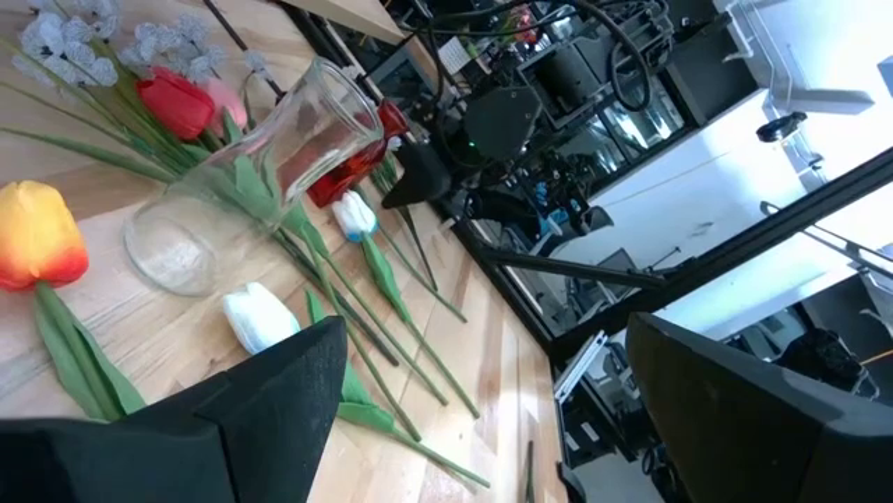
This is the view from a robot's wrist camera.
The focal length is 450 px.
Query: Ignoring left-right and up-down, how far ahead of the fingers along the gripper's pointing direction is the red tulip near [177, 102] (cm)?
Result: 20.8cm.
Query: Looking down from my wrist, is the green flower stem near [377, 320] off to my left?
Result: Yes.
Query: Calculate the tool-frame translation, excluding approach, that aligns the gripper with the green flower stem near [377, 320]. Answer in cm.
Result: Left by 7.4cm / down by 13.4cm.
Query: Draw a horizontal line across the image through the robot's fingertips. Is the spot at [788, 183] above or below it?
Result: Above.
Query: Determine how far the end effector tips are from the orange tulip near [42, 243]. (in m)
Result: 0.187m.
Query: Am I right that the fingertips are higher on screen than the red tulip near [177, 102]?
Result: No.
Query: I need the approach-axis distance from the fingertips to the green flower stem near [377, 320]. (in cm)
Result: 25.8cm.
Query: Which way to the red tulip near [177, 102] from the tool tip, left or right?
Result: Left.
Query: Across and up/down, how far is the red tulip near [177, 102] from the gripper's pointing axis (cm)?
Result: Left by 18.6cm / up by 5.0cm.
